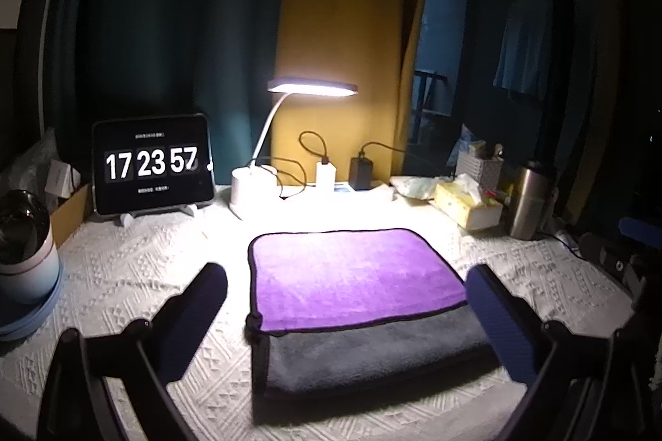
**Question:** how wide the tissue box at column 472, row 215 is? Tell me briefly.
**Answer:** Somewhere near 0.060 m.

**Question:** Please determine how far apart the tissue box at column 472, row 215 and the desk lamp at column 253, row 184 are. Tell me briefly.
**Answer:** About 0.419 m.

